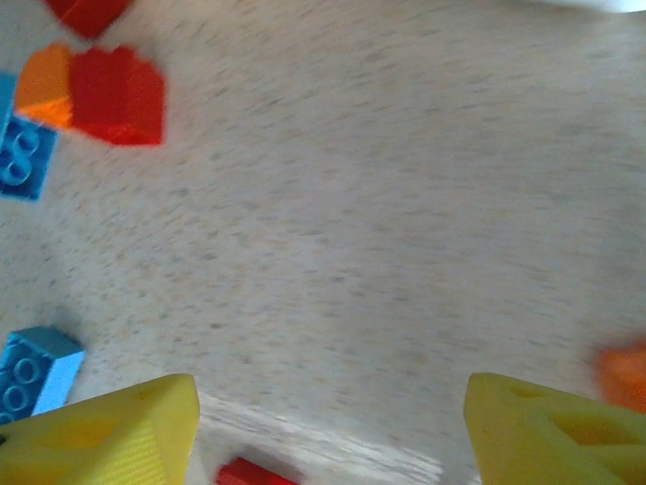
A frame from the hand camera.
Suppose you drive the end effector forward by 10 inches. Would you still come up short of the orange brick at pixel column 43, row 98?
Nope.
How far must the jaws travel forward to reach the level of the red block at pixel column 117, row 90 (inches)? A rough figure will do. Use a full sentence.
The remaining forward travel before the fingers are even with the red block at pixel column 117, row 90 is 5 inches.
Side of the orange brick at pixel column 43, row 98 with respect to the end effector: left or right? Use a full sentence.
In the photo, the orange brick at pixel column 43, row 98 is found to the left of the gripper.
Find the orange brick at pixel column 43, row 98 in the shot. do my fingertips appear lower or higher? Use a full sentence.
The fingertips are lower in the shot.
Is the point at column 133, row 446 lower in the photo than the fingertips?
Yep.
